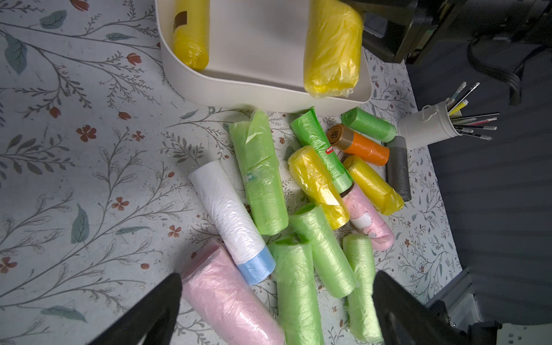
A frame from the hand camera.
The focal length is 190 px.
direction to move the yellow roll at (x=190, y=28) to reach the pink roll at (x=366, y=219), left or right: right
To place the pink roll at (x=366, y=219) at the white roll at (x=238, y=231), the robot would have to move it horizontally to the left in the image.
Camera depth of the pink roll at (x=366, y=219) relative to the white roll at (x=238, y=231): farther.
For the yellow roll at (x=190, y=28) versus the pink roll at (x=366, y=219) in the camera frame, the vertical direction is up.
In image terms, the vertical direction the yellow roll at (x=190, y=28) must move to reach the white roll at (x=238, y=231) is down.
